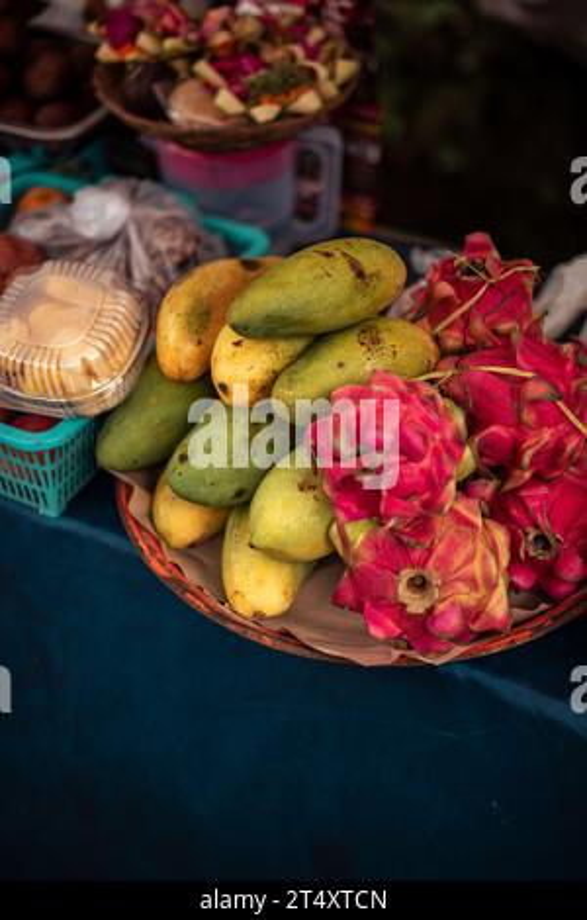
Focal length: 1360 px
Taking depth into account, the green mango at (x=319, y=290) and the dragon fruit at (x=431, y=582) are 20.3 centimeters apart.
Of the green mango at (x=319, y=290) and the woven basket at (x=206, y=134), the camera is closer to the green mango.
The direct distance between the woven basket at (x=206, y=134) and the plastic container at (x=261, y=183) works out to 16.1 centimeters.
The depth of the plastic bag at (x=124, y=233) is 119.0 centimeters.
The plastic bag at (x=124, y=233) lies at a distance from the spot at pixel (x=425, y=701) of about 49.4 centimeters.
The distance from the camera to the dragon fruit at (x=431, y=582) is 83.7 centimeters.
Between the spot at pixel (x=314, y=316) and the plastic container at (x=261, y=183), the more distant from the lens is the plastic container at (x=261, y=183).
